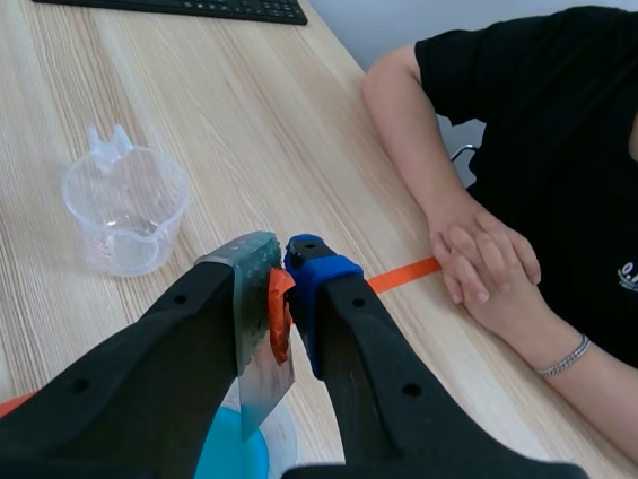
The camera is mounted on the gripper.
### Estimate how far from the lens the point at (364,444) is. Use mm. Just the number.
72

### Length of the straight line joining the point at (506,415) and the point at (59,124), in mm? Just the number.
562

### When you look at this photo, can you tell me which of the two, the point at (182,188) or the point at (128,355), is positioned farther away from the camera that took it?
point at (182,188)

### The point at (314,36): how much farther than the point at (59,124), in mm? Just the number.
288

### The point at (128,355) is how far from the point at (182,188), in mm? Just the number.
324

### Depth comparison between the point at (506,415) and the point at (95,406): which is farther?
point at (506,415)

